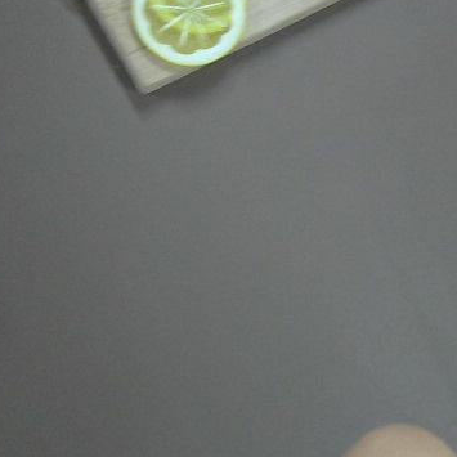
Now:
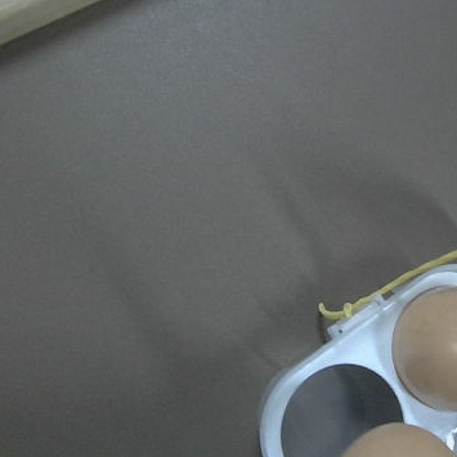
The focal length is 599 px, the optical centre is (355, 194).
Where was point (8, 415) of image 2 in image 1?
[436, 152]
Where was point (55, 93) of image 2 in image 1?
out of view
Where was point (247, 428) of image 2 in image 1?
out of view
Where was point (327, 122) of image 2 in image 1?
out of view
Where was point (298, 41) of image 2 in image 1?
out of view
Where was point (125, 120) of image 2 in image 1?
out of view
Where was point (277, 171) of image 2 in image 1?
out of view
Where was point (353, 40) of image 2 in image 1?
out of view
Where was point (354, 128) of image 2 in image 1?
out of view
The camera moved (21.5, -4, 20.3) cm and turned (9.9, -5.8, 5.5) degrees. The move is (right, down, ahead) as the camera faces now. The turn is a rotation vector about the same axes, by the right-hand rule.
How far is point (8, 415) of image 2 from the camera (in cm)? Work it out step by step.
In image 1: (436, 152)
Lens distortion: small
With the camera's turn undone = (436, 152) rotated by (-9.9, 5.8, -5.5) degrees = (500, 245)
Parallax in x = 500 - 8 = 492 px
Pixels from centre = 500 - 355 = 145 px
Depth = (focal length * move right - pixels from centre * move ahead) / parallax = (599 * 21.5 - 145 * 20.3) / 492 = (12878.5 - 2943.5) / 492 = 9935 / 492 = 20.2 cm
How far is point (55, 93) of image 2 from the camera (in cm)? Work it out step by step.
In image 1: out of view, so can't triangulate
Depth by eye ≈ 23.1 cm
